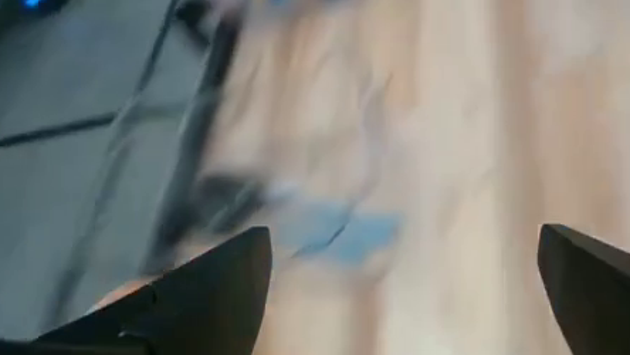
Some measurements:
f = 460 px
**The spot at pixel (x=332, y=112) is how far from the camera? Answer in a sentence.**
The estimated depth of the spot at pixel (x=332, y=112) from the camera is 0.468m.

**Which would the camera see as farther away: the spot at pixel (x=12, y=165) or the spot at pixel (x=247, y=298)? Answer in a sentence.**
Of the spot at pixel (x=12, y=165) and the spot at pixel (x=247, y=298), the one farther from the camera is the spot at pixel (x=12, y=165).

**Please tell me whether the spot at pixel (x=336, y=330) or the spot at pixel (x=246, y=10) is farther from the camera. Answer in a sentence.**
Checking the spot at pixel (x=336, y=330) against the spot at pixel (x=246, y=10), the farther from the camera turns out to be the spot at pixel (x=246, y=10).

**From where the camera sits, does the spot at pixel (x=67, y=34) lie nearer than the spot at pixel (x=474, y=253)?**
no

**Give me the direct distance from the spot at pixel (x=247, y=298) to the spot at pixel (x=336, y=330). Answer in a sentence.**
A string stretched from the spot at pixel (x=247, y=298) to the spot at pixel (x=336, y=330) would measure 0.285m.

